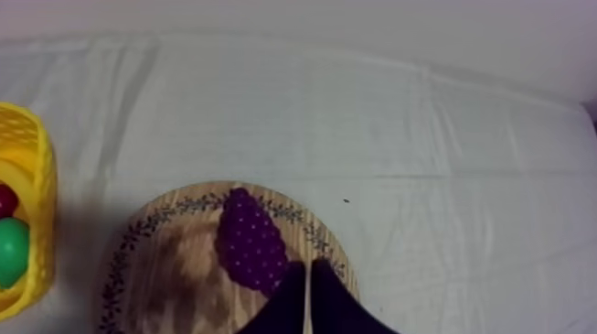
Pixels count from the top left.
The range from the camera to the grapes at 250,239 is 42.8 cm.
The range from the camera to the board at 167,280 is 40.4 cm.
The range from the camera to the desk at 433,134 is 59.3 cm.
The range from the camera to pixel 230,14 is 50.1 cm.
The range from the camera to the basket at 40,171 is 29.3 cm.
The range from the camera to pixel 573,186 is 67.4 cm.
